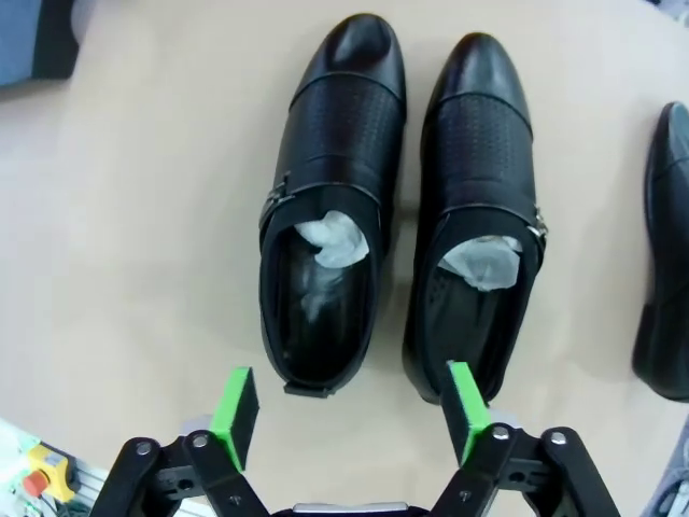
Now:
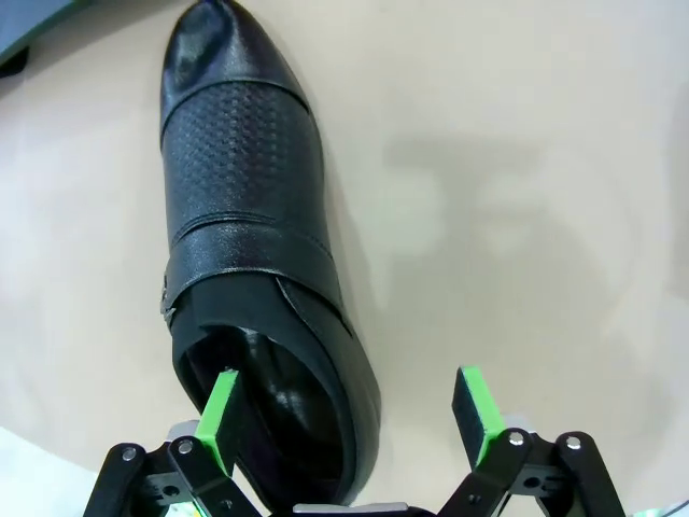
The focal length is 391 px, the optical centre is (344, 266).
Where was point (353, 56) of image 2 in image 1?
[107, 148]
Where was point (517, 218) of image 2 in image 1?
[171, 260]
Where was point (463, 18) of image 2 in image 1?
[166, 127]
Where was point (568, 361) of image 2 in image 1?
[205, 365]
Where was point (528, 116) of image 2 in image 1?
[187, 195]
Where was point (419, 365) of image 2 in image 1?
[116, 343]
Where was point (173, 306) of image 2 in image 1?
on the gripper
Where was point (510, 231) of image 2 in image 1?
[166, 267]
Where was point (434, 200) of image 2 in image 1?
[128, 242]
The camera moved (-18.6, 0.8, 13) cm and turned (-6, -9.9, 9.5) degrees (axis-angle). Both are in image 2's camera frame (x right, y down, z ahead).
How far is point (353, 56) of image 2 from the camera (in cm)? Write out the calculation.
Same point in image 1: (107, 148)
Lens distortion: too large to triangulate
Estimated depth ≈ 19.3 cm
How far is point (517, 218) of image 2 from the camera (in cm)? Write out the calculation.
Same point in image 1: (171, 260)
Lens distortion: too large to triangulate
Estimated depth ≈ 19.5 cm
